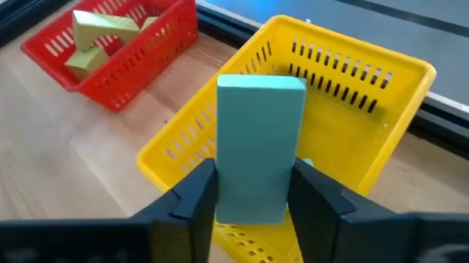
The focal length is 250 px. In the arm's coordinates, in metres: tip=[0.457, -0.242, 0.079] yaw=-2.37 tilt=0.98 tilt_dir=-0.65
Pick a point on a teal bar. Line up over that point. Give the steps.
Teal bar: pixel (260, 132)
Spot straight below the gripper: (251, 167)
Offset right in the picture ≈ 0.006 m
Offset up in the picture ≈ 0.001 m
Picture right, in the arm's axes = (cos(yaw), sin(yaw)) = (cos(-2.37), sin(-2.37)) = (-0.717, -0.697)
Picture up, in the arm's axes = (-sin(yaw), cos(yaw)) = (0.697, -0.717)
Move = offset right × picture right + offset up × picture up = 0.006 × (-0.717, -0.697) + 0.001 × (0.697, -0.717) = (-0.004, -0.005) m
Goal = tip + move = (0.457, -0.242) + (-0.004, -0.005) = (0.453, -0.247) m
Length of the move = √((-0.004)² + (-0.005)²) = 0.006 m
Lined up before the move (within 0.02 m)? 0.006 < 0.02, so yes
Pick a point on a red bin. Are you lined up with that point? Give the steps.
Red bin: pixel (142, 43)
Spot straight below the gripper: (251, 167)
Offset right in the picture ≈ -0.095 m
Offset up in the picture ≈ 0.141 m
Picture right, in the arm's axes = (cos(yaw), sin(yaw)) = (cos(-2.37), sin(-2.37)) = (-0.717, -0.697)
Picture up, in the arm's axes = (-sin(yaw), cos(yaw)) = (0.697, -0.717)
Move = offset right × picture right + offset up × picture up = -0.095 × (-0.717, -0.697) + 0.141 × (0.697, -0.717) = (0.166, -0.035) m
Goal = tip + move = (0.457, -0.242) + (0.166, -0.035) = (0.623, -0.277) m
Length of the move = √(0.166² + (-0.035)²) = 0.170 m
Lined up (within 0.02 m)? 0.170 ≥ 0.02, so no
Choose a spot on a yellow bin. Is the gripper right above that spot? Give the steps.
Yellow bin: pixel (376, 86)
Spot straight below the gripper: (251, 167)
Offset right in the picture ≈ 0.085 m
Offset up in the picture ≈ 0.073 m
Picture right, in the arm's axes = (cos(yaw), sin(yaw)) = (cos(-2.37), sin(-2.37)) = (-0.717, -0.697)
Picture up, in the arm's axes = (-sin(yaw), cos(yaw)) = (0.697, -0.717)
Move = offset right × picture right + offset up × picture up = 0.085 × (-0.717, -0.697) + 0.073 × (0.697, -0.717) = (-0.010, -0.112) m
Goal = tip + move = (0.457, -0.242) + (-0.010, -0.112) = (0.447, -0.354) m
Length of the move = √((-0.010)² + (-0.112)²) = 0.112 m
Lined up (within 0.02 m)? 0.112 ≥ 0.02, so no
